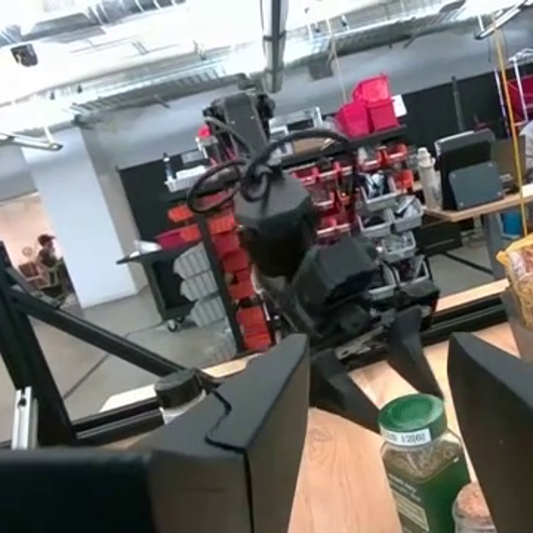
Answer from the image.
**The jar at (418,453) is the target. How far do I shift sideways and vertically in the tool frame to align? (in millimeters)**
Go 44 mm to the right and 160 mm down.

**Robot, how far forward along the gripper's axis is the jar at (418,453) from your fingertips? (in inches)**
5.8 in more.

